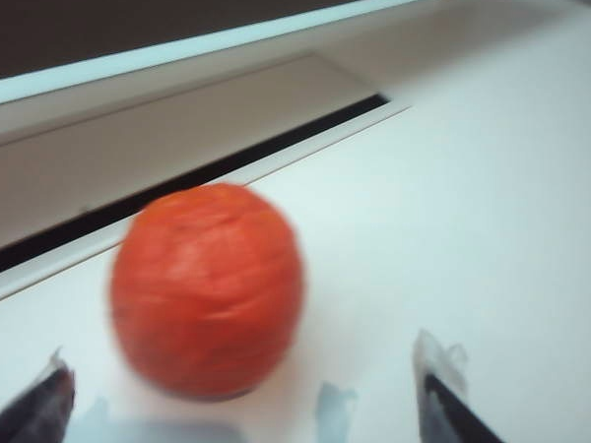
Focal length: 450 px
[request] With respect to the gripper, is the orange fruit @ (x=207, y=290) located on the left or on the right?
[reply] left
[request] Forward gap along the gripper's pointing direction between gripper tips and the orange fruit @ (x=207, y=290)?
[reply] 4.0 centimeters
